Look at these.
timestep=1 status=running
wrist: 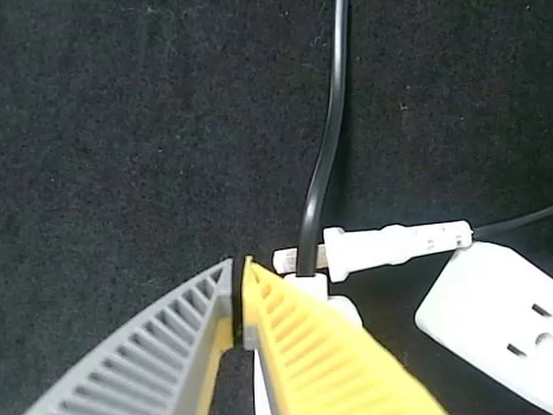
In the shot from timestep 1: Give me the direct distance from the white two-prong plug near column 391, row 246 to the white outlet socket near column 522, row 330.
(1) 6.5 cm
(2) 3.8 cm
(2) 3.8 cm

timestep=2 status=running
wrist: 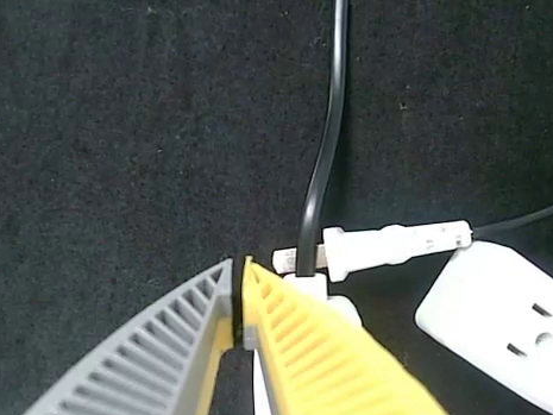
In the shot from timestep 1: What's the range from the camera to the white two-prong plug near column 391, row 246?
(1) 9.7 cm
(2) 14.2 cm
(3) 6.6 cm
(2) 14.2 cm

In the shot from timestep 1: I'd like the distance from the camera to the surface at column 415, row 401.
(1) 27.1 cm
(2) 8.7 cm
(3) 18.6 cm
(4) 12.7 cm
(2) 8.7 cm

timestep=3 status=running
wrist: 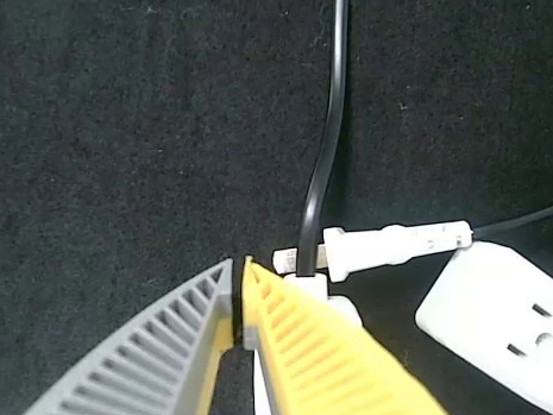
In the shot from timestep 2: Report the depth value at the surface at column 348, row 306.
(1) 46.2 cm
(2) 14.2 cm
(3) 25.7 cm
(2) 14.2 cm

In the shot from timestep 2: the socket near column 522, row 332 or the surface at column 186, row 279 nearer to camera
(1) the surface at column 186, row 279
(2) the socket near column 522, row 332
(2) the socket near column 522, row 332

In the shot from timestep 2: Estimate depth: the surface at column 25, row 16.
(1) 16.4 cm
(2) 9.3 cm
(1) 16.4 cm

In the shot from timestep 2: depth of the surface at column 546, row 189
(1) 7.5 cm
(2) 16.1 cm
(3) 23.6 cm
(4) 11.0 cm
(2) 16.1 cm

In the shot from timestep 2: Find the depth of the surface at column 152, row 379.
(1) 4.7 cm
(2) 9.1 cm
(2) 9.1 cm

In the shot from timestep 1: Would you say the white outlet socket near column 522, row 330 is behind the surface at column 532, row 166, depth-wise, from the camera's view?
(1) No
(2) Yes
(1) No

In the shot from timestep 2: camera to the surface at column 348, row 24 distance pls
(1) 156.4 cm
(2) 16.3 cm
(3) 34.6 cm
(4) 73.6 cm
(2) 16.3 cm

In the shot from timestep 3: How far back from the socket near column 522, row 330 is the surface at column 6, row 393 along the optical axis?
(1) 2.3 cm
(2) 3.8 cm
(1) 2.3 cm

